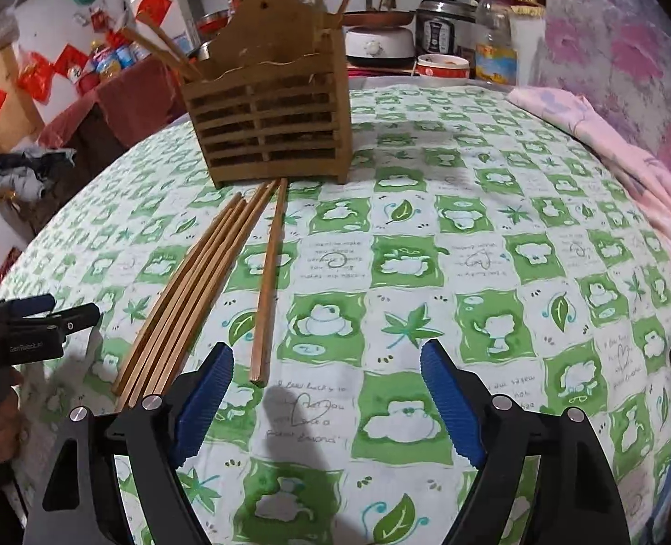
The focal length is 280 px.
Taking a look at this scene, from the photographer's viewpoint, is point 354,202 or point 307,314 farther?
point 354,202

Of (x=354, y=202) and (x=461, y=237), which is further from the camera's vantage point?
(x=354, y=202)

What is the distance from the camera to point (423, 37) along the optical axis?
0.59 m

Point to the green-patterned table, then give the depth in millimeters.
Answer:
(419, 261), 169 millimeters

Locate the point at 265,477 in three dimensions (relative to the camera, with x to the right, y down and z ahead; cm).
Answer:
(-3.0, 9.0, 9.7)

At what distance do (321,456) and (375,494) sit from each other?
0.03m

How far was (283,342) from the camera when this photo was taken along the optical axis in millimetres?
145

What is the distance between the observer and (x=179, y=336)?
5.88 inches

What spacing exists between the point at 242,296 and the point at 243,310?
0.036ft

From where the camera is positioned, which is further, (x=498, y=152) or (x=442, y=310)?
(x=498, y=152)

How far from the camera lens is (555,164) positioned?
239 mm

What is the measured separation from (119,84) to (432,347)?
200.1cm

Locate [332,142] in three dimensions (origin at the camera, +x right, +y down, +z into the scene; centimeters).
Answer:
(-0.2, -10.9, 22.0)

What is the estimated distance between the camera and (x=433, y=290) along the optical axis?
0.505 ft

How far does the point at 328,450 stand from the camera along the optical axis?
0.10 metres

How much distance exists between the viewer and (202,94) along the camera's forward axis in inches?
7.73

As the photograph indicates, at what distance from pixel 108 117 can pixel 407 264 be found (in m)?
1.85

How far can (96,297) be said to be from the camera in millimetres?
183
